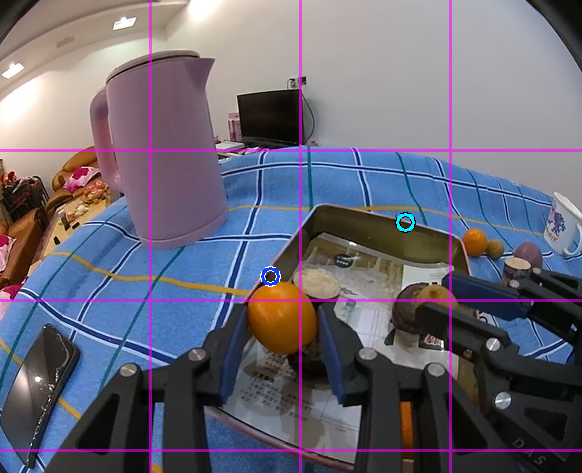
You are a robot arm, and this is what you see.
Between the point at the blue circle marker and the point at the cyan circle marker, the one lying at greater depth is the point at the cyan circle marker.
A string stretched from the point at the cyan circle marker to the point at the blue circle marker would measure 13.5 cm.
